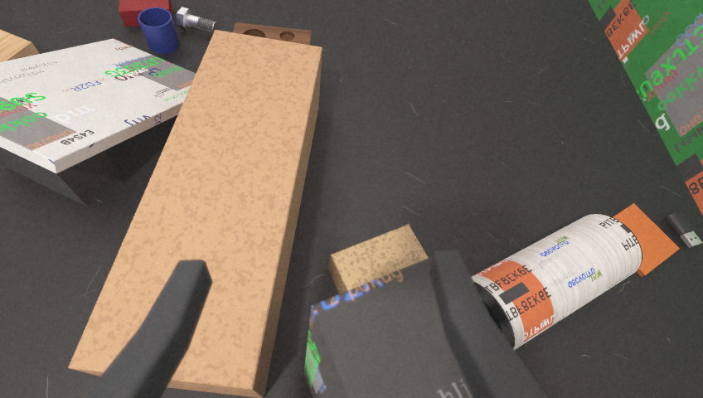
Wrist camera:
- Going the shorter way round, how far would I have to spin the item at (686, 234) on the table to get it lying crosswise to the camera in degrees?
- about 72°
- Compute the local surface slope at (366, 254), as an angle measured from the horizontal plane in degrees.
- about 0°
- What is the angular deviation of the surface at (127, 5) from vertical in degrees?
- about 90°
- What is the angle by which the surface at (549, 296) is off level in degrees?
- about 20°
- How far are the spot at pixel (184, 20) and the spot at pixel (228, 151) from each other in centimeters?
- about 23 centimetres
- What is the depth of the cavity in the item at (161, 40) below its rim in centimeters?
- about 3 centimetres
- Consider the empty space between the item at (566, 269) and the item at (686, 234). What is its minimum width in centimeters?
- about 9 centimetres
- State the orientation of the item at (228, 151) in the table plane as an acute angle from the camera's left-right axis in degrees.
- about 85°
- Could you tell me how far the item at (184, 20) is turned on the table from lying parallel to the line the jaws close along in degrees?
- about 17°
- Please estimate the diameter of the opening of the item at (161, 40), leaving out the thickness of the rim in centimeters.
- about 3 centimetres
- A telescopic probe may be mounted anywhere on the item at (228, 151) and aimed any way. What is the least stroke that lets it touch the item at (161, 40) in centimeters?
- about 8 centimetres
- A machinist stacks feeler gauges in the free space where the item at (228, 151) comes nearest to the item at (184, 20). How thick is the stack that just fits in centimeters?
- about 8 centimetres
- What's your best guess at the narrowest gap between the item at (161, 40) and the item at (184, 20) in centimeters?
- about 1 centimetre
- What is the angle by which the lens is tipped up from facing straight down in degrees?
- about 31°
